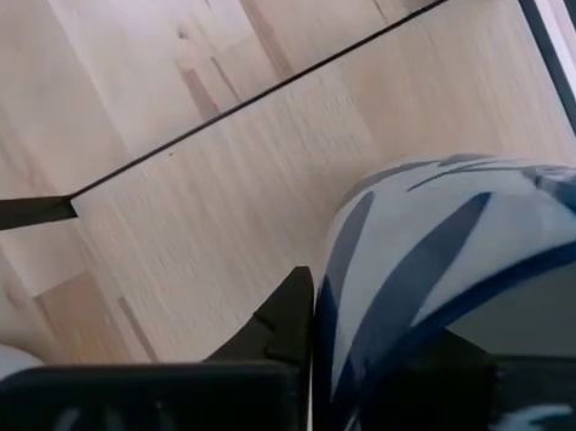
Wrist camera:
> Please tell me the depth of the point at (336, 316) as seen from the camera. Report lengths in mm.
77
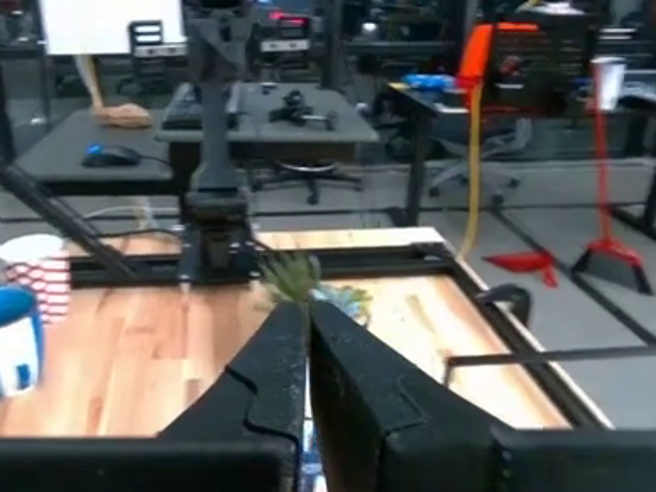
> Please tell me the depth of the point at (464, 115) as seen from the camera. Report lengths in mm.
2460
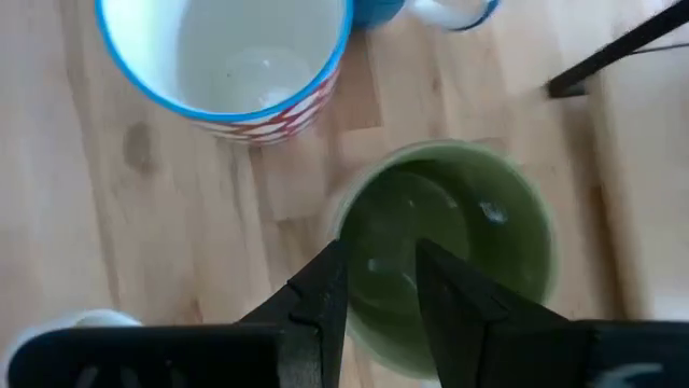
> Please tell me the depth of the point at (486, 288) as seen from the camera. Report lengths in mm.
73
